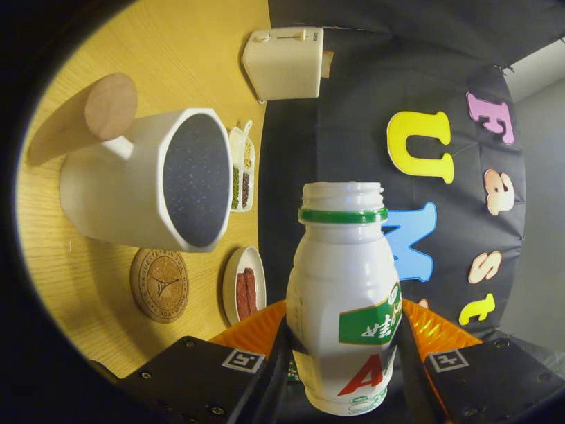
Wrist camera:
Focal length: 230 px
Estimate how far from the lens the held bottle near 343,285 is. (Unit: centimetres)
8.3cm
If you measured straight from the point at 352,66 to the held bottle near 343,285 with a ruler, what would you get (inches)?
40.4in
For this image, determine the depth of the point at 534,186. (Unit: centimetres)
66.8cm
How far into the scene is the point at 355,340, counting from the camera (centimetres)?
8.1cm
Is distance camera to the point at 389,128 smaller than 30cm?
nope
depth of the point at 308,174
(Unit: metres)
0.757m
